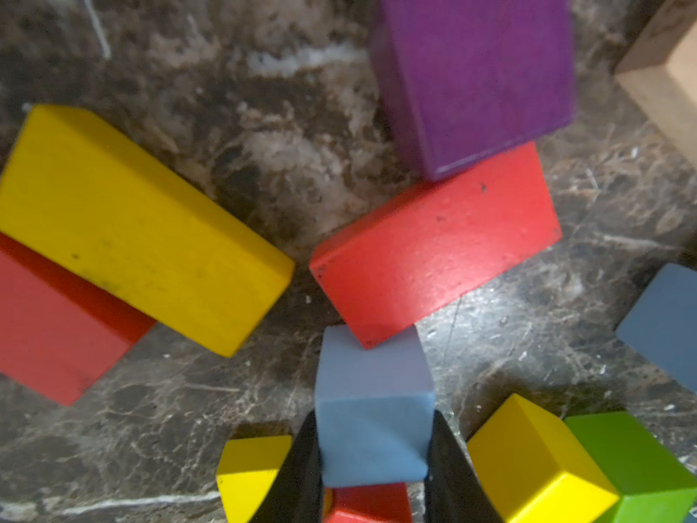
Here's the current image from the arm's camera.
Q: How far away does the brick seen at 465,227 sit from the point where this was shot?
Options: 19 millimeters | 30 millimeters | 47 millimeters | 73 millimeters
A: 73 millimeters
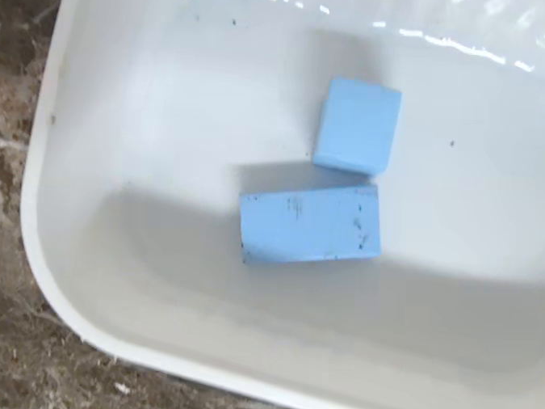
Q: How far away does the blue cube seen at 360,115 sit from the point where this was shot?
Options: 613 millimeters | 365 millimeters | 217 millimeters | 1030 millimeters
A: 217 millimeters
